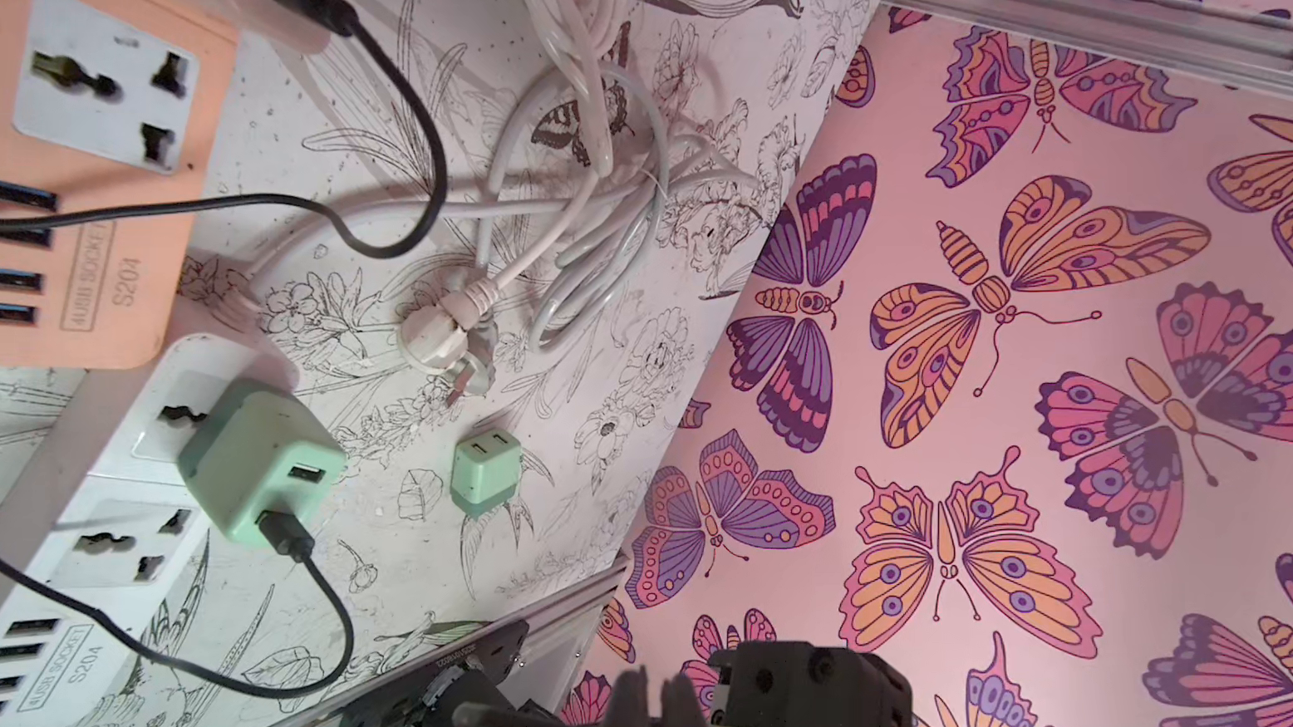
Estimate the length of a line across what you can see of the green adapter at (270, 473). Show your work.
Real span ≈ 5.1 cm
Edges: (202, 423), (316, 508)
Apparent span = √((316 - 202)² + (508 - 423)²) = 142 px
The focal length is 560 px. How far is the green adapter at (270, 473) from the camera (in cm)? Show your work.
Distance from the camera = focal length · real span / apparent span = 560 · 5.1 / 142 = 20.1 cm
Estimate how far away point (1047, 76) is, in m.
0.566
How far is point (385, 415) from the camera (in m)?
0.316
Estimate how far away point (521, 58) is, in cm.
28.2
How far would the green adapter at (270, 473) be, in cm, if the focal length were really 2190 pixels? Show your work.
Distance from the camera = focal length · real span / apparent span = 2190 · 5.1 / 142 = 78.7 cm
